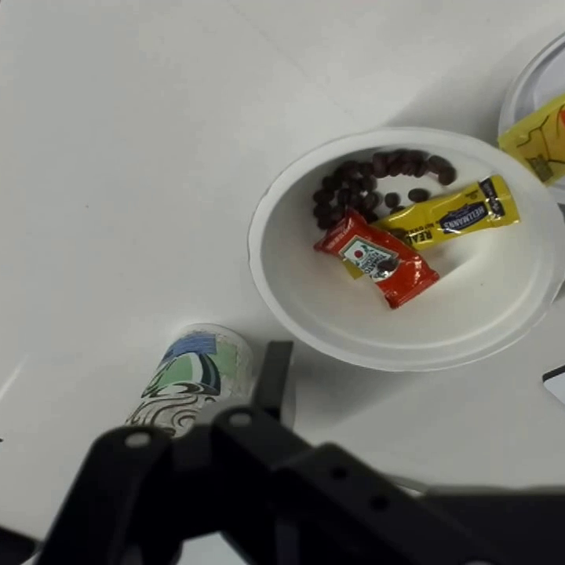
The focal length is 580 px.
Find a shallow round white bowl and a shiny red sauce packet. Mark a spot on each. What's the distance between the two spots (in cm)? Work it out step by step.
Shallow round white bowl: at (490, 301), depth ≈ 32.1 cm
Shiny red sauce packet: at (384, 258), depth ≈ 32.1 cm
Offset in the image plane ≈ 6.4 cm
Depth offset = 32.1 - 32.1 = 0.0 cm
Total distance = √(offset in the image plane² + depth offset²) = √(6.4² + 0.0²) = 6.4 cm
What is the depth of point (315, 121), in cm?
29.0
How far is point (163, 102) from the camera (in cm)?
29.1
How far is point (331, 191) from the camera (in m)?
0.311
